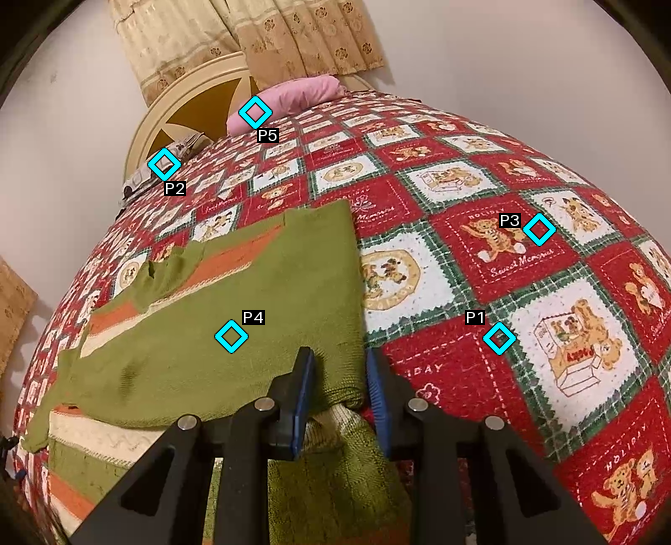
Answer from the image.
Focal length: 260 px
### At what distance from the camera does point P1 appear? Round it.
around 11 cm

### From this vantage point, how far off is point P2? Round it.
around 101 cm

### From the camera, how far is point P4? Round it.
around 15 cm

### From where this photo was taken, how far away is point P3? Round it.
around 14 cm

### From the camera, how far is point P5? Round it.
around 87 cm

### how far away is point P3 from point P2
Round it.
around 150 cm

